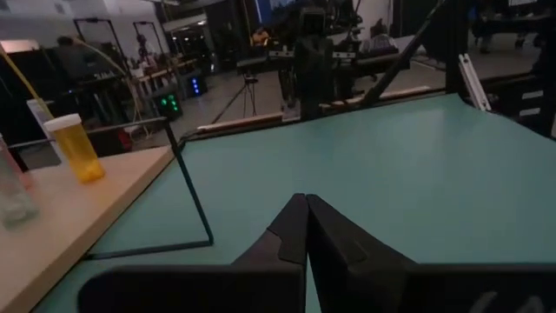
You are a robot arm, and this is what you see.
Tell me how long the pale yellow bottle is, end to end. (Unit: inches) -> 2.4 inches
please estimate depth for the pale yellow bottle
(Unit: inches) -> 9.7 inches
